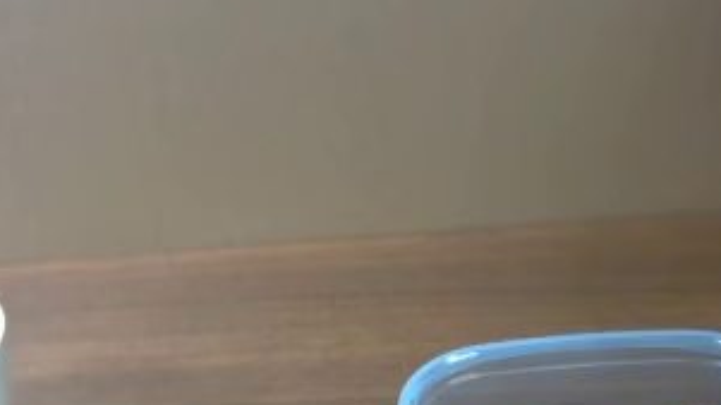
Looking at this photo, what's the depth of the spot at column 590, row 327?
475 mm
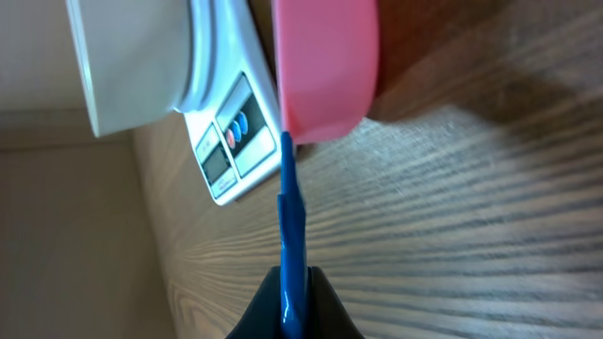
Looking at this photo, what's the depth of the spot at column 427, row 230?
130 mm
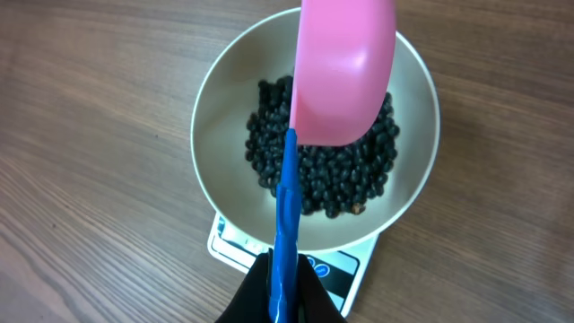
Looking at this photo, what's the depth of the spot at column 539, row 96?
241 mm
